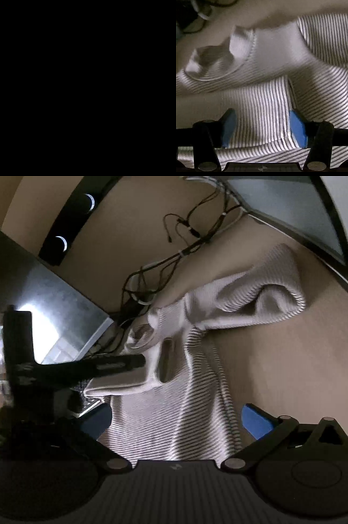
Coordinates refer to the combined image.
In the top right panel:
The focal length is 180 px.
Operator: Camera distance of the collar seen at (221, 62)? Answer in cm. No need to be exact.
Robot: 27 centimetres
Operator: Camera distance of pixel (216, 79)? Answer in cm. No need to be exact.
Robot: 26 centimetres
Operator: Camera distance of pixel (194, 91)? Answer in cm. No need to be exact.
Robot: 25 centimetres
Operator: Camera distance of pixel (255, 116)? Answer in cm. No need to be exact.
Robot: 20 centimetres
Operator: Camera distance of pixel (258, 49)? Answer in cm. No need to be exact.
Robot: 25 centimetres
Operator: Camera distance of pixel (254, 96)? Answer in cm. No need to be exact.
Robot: 21 centimetres
